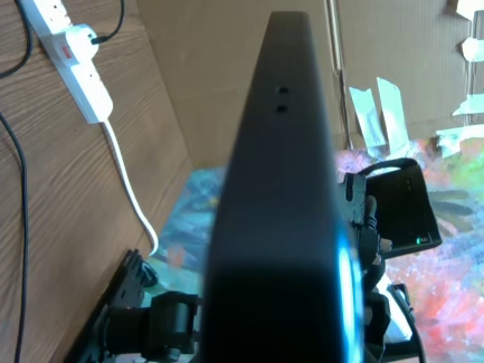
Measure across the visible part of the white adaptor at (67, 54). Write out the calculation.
Actual span ≈ 6.4 cm
Endpoints: (54, 63), (91, 41)
Apparent span = √((91 − 54)² + (63 − 41)²) = 43 px
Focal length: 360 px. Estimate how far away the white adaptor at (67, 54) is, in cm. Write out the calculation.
Depth = focal length × actual span / apparent span = 360 × 6.4 / 43 = 53.6 cm
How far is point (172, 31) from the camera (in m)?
0.866
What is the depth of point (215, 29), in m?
0.855
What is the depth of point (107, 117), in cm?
65.9
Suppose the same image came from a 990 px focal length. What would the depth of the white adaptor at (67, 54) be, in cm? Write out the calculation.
Depth = focal length × actual span / apparent span = 990 × 6.4 / 43 = 147.3 cm
